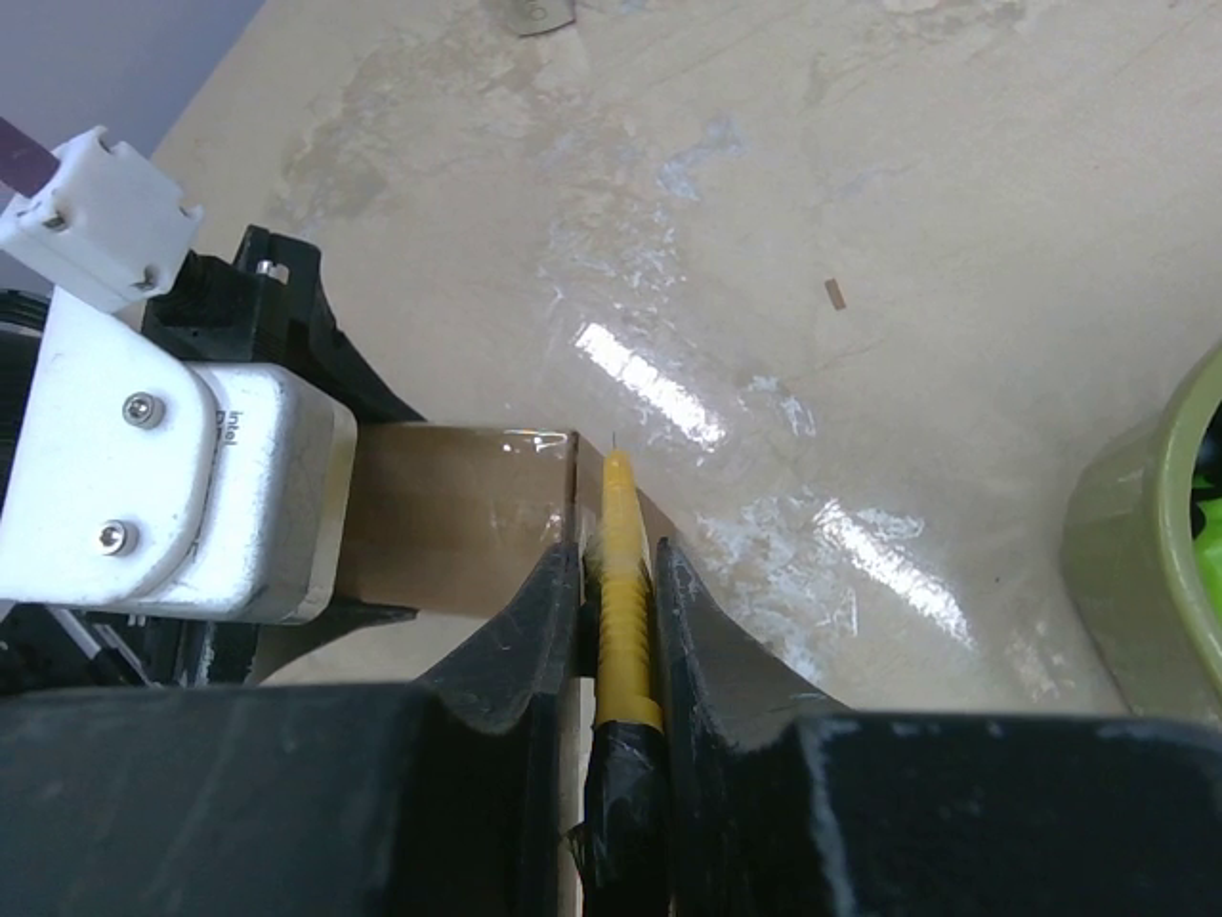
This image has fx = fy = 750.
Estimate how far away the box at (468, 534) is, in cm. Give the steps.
True span ≈ 6.0 cm
Opposite edges: (464, 613), (474, 428)
Span in the image = √((474 - 464)² + (613 - 428)²) = 185 px
Depth = focal length · true span / span in the image = 750 · 6.0 / 185 = 24.3 cm
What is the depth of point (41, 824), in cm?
3.1
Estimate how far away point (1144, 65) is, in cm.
39.3
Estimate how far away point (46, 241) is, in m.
0.10
